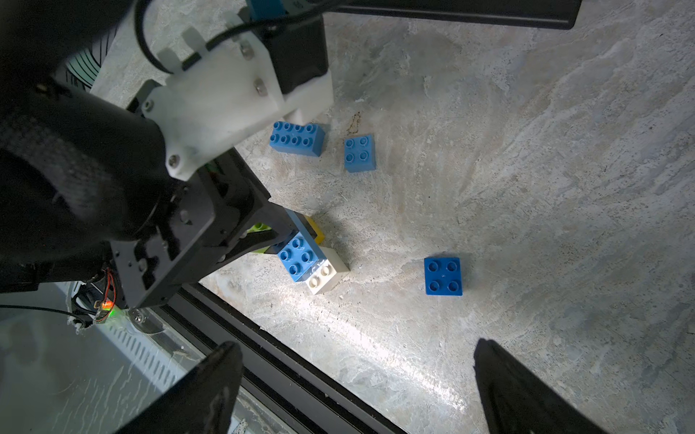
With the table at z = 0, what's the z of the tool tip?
16.5 centimetres
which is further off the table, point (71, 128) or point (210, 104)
point (71, 128)
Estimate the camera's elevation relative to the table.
26.3 centimetres
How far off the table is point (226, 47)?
17.6 centimetres
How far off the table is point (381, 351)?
0.0 centimetres
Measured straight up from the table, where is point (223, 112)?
16.6 centimetres
